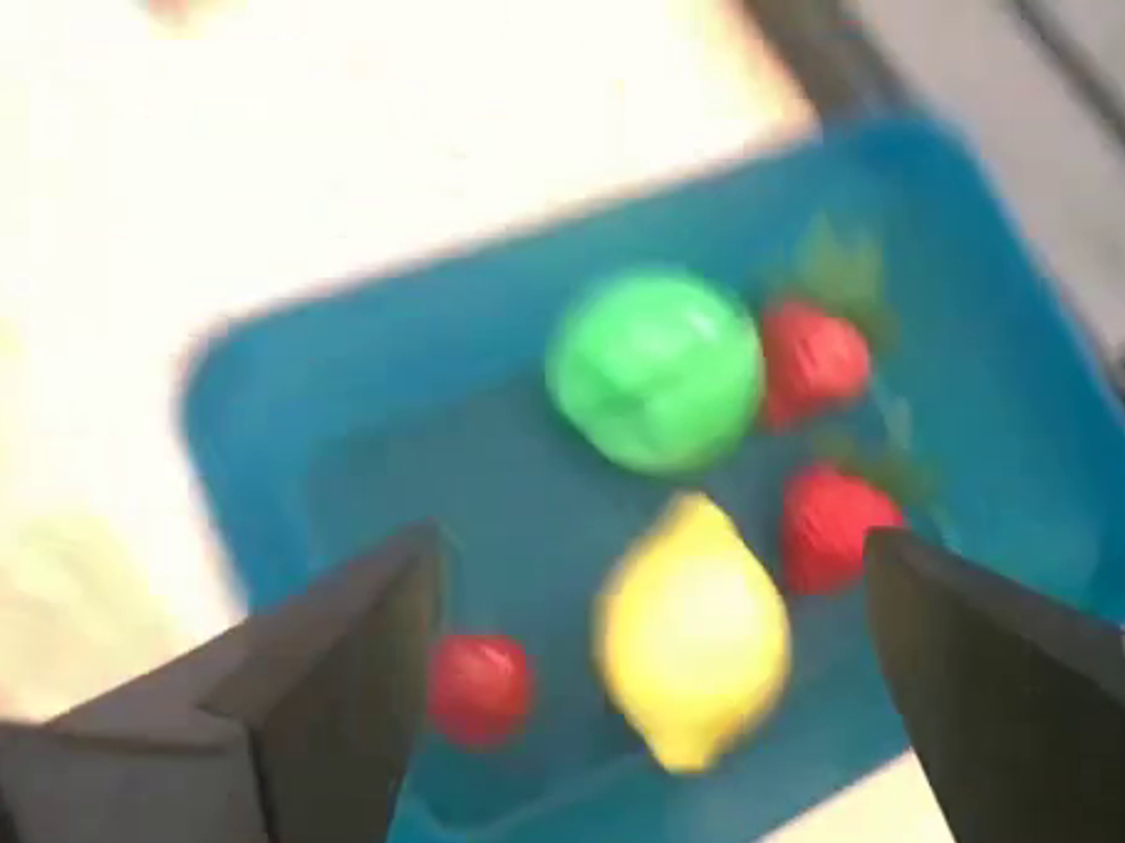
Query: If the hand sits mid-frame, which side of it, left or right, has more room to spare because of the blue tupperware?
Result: Right.
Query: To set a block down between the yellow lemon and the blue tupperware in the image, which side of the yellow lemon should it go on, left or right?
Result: Left.
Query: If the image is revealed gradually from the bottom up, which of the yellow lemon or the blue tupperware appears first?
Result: The yellow lemon.
